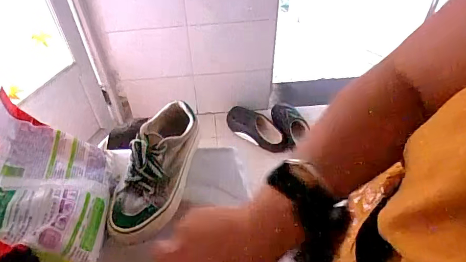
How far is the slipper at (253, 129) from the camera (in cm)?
156.2
